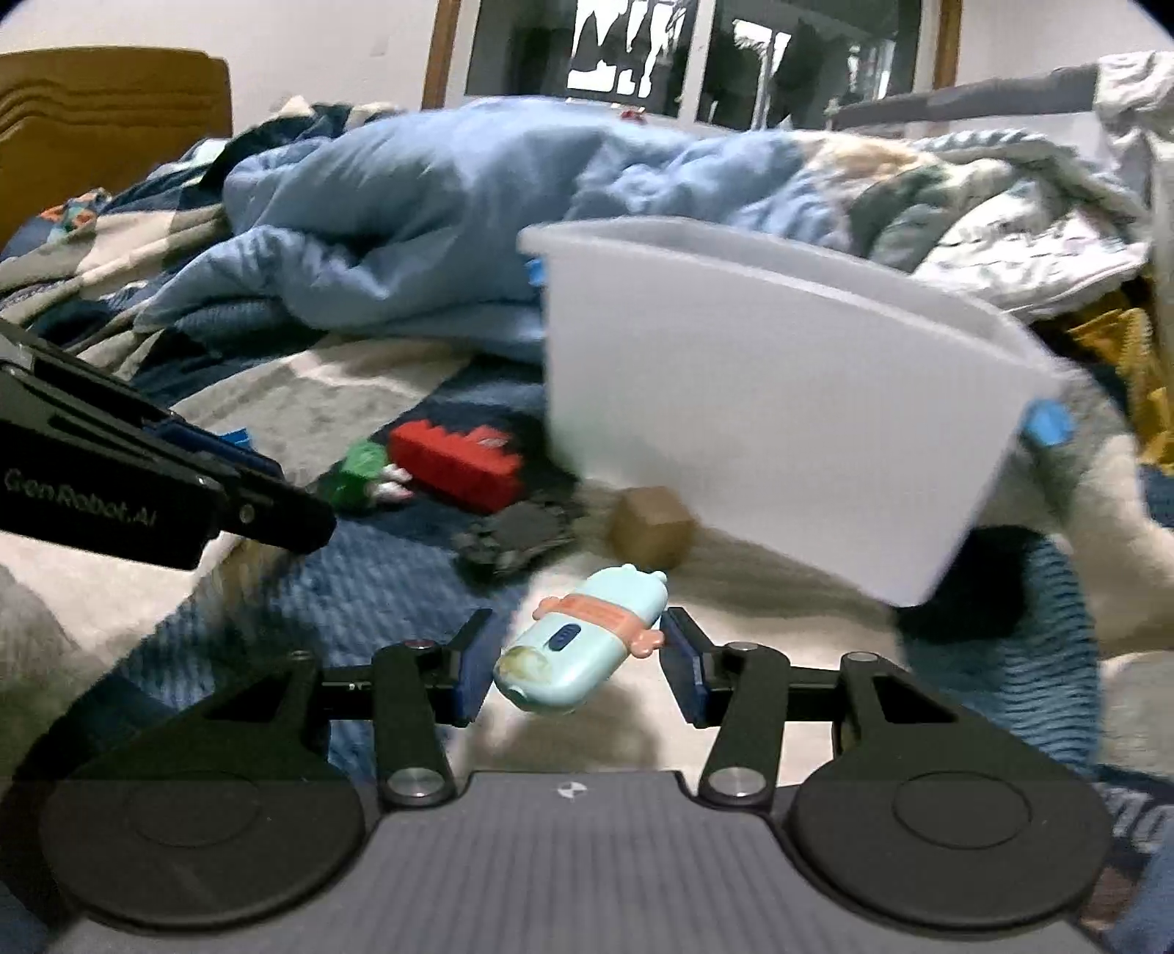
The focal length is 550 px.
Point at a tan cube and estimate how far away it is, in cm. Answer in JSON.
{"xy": [653, 523], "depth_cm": 23.9}
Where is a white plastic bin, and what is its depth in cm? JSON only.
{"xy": [776, 410], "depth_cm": 23.2}
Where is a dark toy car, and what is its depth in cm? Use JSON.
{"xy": [513, 540], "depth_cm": 23.9}
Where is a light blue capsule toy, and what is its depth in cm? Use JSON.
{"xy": [577, 649], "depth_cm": 12.4}
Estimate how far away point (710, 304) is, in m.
0.22
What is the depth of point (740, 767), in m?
0.06
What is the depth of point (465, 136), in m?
0.35
